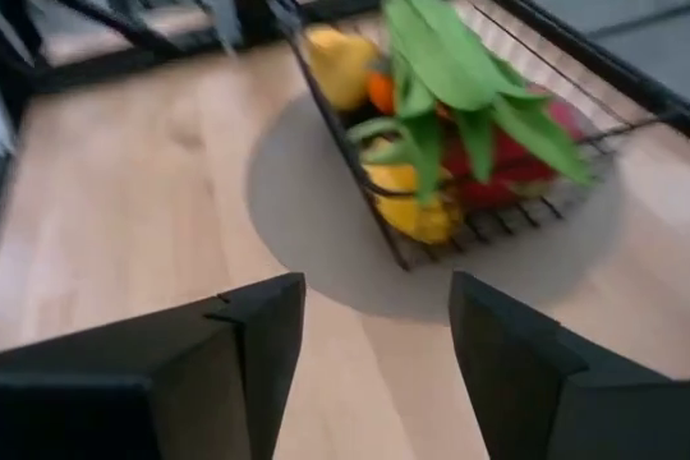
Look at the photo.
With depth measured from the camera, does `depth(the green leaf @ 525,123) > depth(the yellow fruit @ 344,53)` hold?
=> No.
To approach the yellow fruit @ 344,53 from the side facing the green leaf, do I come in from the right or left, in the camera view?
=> Right.
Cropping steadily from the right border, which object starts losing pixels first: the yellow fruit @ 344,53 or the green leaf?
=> The green leaf.
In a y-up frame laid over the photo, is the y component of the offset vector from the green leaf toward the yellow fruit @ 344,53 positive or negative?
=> Positive.
